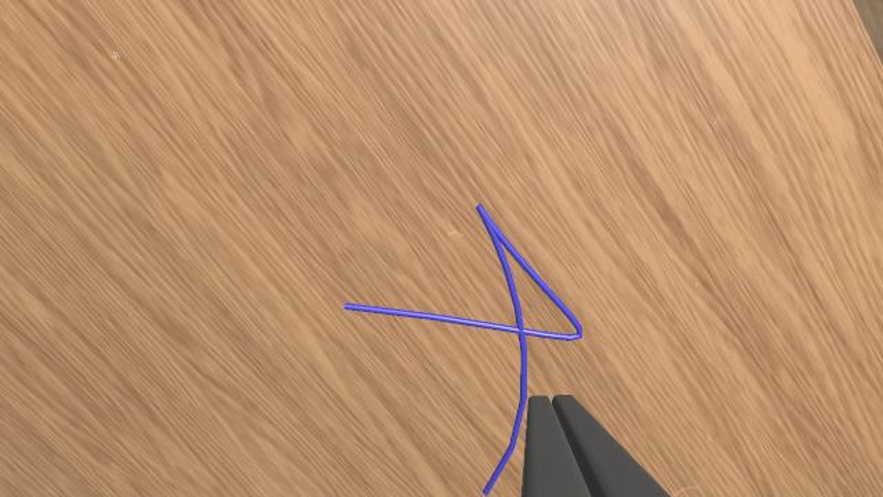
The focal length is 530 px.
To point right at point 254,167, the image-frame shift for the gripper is up.
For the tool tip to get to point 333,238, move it 83 millimeters to the left, 21 millimeters up and 115 millimeters forward.
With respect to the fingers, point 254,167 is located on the left.
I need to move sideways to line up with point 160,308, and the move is 172 millimeters to the left.
